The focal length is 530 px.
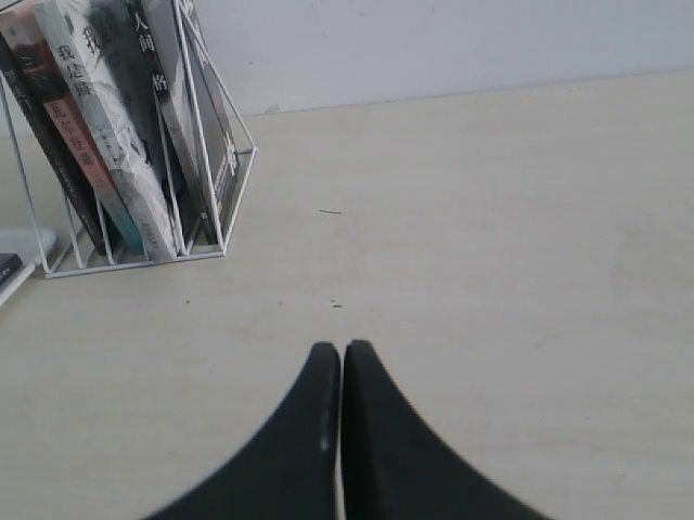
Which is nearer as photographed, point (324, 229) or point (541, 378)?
point (541, 378)

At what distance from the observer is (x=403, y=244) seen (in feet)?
1.43

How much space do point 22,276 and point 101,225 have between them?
0.08m

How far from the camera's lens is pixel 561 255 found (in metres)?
0.40

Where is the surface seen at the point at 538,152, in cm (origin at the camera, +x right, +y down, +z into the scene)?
(18.6, -8.2, 51.9)

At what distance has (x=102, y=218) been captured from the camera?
1.514ft

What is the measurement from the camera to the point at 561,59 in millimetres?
615

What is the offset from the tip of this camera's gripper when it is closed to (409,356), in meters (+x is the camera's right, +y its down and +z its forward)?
(0.042, 0.045, 0.223)

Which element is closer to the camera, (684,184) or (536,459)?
(536,459)

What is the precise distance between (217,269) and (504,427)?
26.0 centimetres

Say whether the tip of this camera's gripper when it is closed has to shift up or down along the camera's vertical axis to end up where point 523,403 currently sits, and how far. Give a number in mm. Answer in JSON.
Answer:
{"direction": "down", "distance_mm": 62}

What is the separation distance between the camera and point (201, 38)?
48.4cm

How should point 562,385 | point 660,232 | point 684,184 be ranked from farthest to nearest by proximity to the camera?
point 684,184 > point 660,232 > point 562,385

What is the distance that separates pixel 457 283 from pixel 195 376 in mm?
193

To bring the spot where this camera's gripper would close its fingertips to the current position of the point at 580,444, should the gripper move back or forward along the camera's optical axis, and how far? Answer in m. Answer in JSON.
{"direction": "forward", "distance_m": 0.161}

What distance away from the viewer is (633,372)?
1.019ft

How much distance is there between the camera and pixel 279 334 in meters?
0.38

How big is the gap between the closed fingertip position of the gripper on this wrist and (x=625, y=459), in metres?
0.22

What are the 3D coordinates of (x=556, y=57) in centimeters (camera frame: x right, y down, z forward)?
(24.2, -20.5, 61.6)

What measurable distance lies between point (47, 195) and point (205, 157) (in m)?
0.28

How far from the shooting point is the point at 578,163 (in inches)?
19.39

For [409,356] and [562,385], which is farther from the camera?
[409,356]

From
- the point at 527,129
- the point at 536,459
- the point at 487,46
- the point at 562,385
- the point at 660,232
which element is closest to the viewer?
the point at 536,459

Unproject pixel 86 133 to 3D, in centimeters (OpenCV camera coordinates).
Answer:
(-19.4, -7.8, 40.4)

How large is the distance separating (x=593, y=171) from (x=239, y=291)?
32.5 centimetres

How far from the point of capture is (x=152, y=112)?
17.62 inches

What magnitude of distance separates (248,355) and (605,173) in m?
0.34
